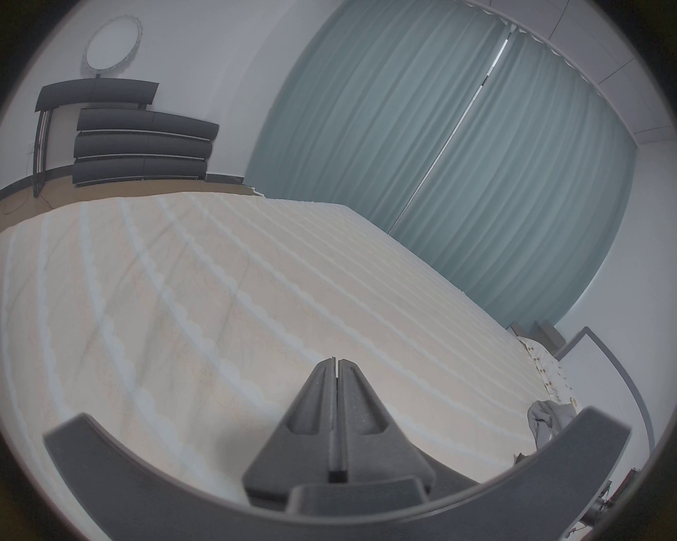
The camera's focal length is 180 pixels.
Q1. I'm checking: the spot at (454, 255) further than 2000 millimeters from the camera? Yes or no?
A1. No

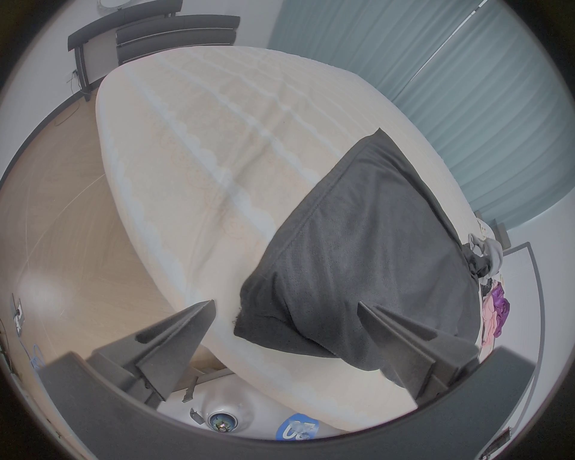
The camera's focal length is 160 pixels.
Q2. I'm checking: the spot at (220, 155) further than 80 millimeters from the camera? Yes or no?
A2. Yes

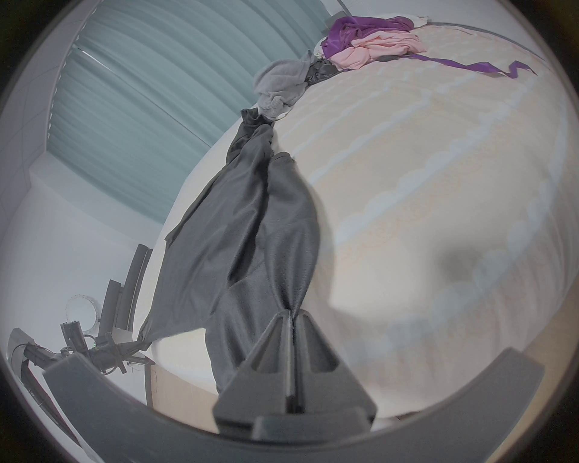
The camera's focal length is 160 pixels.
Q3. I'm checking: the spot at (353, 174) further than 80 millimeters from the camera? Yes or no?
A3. Yes

